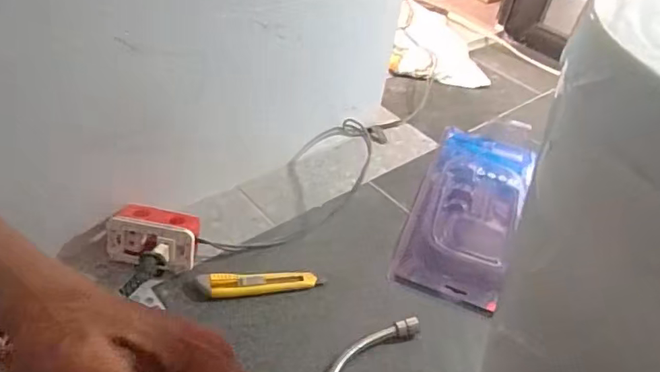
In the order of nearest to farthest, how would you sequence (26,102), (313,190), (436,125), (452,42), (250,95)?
(26,102) → (250,95) → (313,190) → (436,125) → (452,42)

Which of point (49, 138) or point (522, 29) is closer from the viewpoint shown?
point (49, 138)

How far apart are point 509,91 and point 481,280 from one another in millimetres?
640

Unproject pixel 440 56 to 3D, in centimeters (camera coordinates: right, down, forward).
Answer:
(26.8, -31.2, 123.1)

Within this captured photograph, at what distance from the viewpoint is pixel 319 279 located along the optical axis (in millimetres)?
675

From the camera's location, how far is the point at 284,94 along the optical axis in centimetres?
77.2

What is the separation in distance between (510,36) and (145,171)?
1094mm

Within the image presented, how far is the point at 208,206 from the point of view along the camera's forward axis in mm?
756

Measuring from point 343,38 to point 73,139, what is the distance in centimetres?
41.7

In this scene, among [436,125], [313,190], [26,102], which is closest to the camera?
[26,102]

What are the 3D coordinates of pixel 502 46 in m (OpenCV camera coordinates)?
(0.455, -0.367, 1.343)

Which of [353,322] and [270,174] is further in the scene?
[270,174]

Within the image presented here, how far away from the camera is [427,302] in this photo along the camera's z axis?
2.193 feet

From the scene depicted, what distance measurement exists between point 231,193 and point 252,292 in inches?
7.53

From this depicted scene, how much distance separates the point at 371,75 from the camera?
90.3cm

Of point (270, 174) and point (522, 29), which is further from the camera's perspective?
point (522, 29)

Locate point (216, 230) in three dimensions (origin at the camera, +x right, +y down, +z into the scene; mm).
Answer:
(-163, 63, 732)

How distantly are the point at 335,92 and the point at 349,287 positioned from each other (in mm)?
346

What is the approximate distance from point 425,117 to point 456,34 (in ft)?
1.29

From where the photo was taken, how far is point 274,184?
0.82 m

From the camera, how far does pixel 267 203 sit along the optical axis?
78.2 centimetres

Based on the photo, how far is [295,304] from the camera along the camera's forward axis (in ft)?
2.11

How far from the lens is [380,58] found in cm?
89.4
